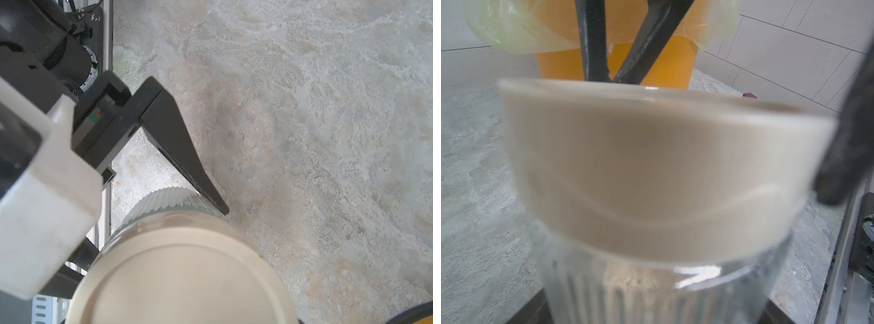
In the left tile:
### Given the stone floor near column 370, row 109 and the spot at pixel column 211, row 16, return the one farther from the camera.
The spot at pixel column 211, row 16, I'd say.

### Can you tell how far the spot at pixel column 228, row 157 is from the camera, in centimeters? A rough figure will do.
Around 32cm.

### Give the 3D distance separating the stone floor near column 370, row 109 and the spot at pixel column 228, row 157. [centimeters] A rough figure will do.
My estimate is 16cm.

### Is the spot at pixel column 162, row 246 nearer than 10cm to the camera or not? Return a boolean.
True

